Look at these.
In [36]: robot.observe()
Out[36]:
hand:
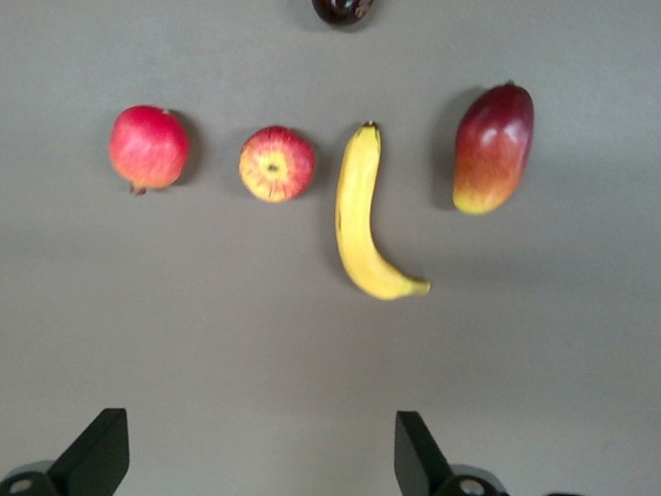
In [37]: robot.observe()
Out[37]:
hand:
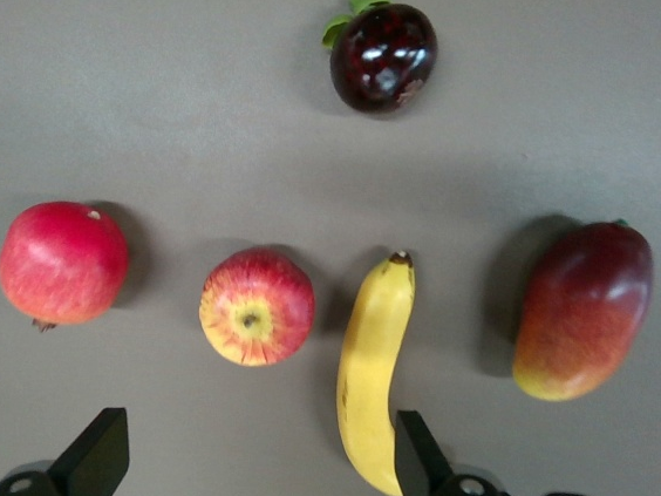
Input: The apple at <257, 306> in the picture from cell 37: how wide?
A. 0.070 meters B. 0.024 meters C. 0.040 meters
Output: A.
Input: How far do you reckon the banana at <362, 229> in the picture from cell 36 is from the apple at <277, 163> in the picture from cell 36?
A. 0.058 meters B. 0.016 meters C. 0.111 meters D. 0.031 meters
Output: C.
